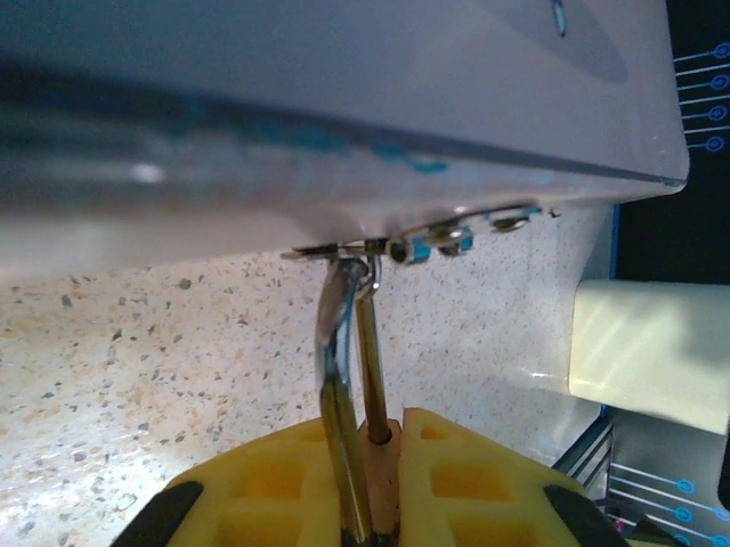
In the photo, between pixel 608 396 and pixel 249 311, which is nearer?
pixel 249 311

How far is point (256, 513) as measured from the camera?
0.190ft

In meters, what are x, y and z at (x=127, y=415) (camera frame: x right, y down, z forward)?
(-0.066, 0.039, 0.121)

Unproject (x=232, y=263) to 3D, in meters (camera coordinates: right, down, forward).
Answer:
(-0.043, -0.003, 0.143)

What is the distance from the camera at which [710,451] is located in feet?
1.76

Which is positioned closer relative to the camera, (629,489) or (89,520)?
(89,520)

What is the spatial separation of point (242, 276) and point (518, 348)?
24.8 cm

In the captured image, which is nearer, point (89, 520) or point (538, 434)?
point (89, 520)

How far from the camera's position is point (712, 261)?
53.3 centimetres

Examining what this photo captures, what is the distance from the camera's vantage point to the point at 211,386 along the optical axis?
0.461 feet

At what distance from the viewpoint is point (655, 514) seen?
575 mm

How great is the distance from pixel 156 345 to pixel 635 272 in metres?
0.62

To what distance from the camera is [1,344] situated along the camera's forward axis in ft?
0.33

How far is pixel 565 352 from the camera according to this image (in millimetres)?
420

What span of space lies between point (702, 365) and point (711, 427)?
5.2 cm

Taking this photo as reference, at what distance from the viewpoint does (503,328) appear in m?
0.31

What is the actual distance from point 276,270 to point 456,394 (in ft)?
0.51

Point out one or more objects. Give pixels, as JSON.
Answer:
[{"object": "brass padlock", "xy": [384, 473]}]
